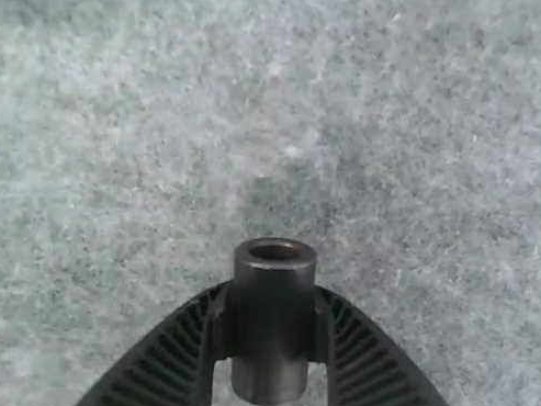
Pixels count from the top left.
Need depth of the spot at pixel (15,188) from the camera. approximately 0.137 metres
Compute the depth of the sleeve at (272,283) in camera coordinates. approximately 0.109 metres
How far away does the spot at pixel (257,236) sit from the point where this was shot? approximately 0.138 metres
